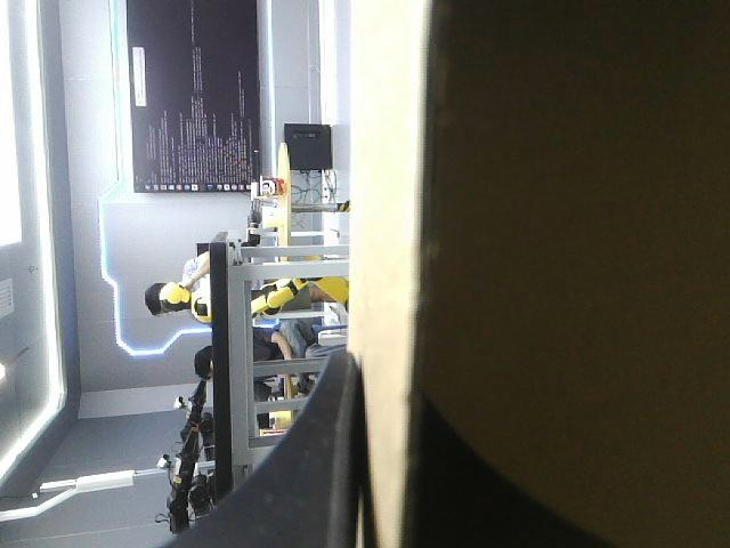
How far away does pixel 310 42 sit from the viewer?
711.1 centimetres

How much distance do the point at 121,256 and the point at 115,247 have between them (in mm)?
123

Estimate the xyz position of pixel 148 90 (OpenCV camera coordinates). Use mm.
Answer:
(-2504, -1833, 6707)

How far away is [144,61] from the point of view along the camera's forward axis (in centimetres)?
669.1

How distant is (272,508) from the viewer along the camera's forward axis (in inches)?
2.61

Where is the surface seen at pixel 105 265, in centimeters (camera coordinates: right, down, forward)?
(-297.2, 22.6, 661.0)

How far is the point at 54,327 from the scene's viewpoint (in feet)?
19.627

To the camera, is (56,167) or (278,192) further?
(56,167)

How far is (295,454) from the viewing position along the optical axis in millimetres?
79

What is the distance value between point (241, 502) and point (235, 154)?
712.9 centimetres

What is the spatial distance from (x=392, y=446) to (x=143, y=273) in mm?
7122

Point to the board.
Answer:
(570, 228)

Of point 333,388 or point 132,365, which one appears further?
point 132,365

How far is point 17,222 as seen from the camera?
5576mm

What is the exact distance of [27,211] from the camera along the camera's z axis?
5.795 meters

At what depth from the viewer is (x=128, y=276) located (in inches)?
262.81

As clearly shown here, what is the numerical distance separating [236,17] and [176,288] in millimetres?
4522

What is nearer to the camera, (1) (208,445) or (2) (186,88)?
(1) (208,445)
